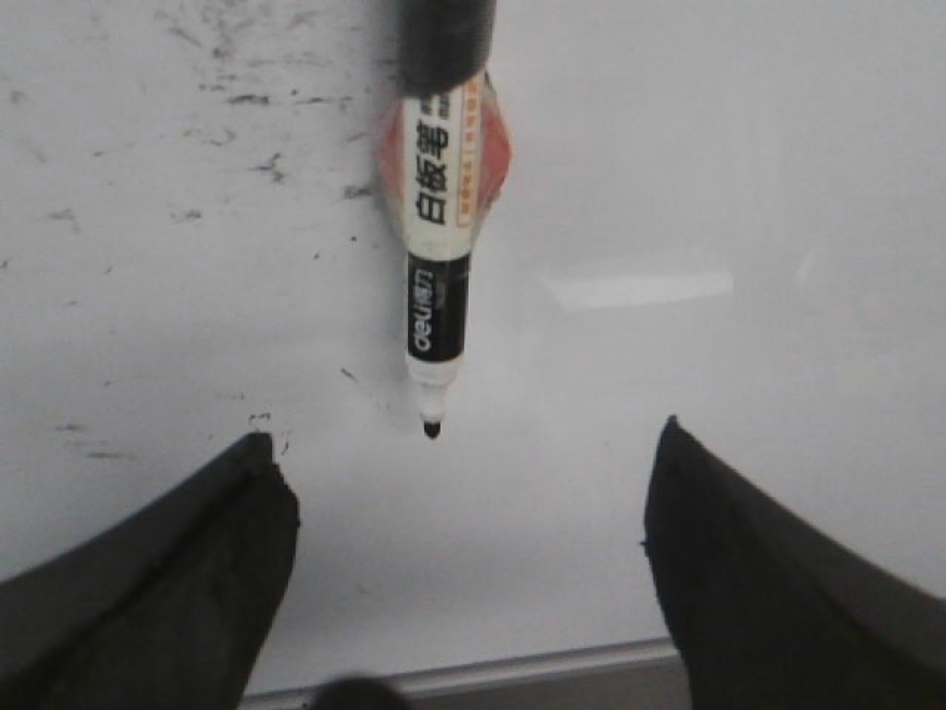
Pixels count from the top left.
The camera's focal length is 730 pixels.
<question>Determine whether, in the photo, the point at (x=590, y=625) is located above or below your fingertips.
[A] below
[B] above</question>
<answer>A</answer>
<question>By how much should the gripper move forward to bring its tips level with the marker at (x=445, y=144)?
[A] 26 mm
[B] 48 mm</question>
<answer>B</answer>
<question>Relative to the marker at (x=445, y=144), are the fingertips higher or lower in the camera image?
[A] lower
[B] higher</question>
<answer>A</answer>
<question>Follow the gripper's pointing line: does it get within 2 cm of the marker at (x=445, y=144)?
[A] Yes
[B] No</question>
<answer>B</answer>
